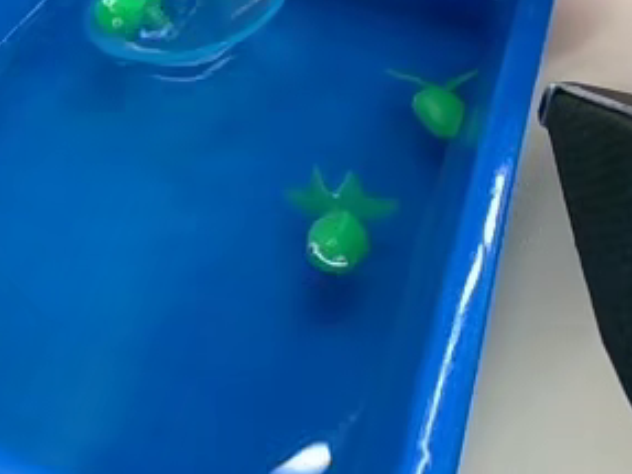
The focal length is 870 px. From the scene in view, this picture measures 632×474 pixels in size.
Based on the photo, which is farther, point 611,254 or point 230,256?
point 230,256

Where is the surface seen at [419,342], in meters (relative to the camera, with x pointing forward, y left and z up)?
(0.184, -0.020, -0.021)

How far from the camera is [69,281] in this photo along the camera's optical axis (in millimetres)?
240

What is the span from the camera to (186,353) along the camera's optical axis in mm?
230

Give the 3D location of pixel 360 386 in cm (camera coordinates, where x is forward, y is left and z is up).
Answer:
(23.2, -1.0, -3.9)

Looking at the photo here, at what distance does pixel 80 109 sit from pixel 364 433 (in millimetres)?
148

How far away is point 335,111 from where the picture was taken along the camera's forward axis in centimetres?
30.0

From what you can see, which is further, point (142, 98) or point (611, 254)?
point (142, 98)

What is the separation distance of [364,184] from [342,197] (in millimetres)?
12

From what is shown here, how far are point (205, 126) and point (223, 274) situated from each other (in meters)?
0.064

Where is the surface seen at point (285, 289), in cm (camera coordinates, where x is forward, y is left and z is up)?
(24.6, 1.0, -1.5)

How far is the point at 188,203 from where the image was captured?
0.263 metres

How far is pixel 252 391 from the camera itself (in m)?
0.226

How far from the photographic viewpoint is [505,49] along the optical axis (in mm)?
228

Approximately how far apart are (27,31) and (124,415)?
16.3 centimetres

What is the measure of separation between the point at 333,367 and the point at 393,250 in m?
0.044

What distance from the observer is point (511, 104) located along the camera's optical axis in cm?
22.2

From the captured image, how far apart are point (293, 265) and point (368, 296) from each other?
0.023 m

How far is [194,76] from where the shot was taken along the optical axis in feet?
1.013

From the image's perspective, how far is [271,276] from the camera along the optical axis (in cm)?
24.9
